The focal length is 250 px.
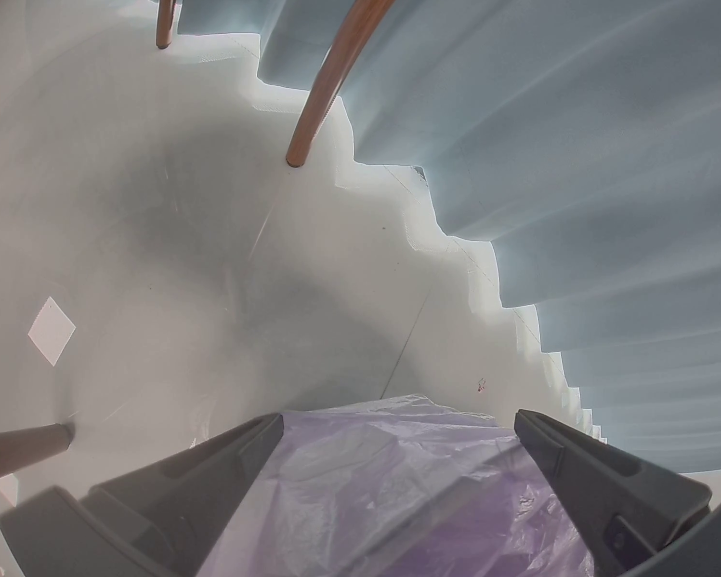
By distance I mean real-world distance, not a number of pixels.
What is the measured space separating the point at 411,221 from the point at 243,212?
271mm

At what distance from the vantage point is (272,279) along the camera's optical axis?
0.29 m

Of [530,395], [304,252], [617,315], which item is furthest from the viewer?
[530,395]

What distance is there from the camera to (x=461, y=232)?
1.319 ft

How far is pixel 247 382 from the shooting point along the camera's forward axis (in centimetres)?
25.1

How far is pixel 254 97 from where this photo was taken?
0.33 metres

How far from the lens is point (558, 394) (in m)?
0.60

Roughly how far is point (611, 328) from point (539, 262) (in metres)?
0.28

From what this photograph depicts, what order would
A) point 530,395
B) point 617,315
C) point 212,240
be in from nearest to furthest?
point 212,240
point 617,315
point 530,395

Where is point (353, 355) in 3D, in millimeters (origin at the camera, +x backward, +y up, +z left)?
(-316, -87, 10)

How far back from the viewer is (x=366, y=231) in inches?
14.79

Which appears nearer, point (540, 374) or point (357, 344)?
point (357, 344)

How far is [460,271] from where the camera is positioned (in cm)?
46.6

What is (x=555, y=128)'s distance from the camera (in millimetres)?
243

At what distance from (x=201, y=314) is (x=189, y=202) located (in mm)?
133

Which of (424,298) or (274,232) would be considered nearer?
(274,232)

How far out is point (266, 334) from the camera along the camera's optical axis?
27.4 cm

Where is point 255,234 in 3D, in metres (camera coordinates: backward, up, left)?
(-0.295, 0.066, 0.128)

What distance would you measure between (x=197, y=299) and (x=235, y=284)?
44mm

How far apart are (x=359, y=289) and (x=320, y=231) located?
0.315 ft

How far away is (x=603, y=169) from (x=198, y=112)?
0.56m

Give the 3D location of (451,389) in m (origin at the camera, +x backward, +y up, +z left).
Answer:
(-0.410, -0.182, -0.161)

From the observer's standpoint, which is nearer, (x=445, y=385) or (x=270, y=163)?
(x=270, y=163)
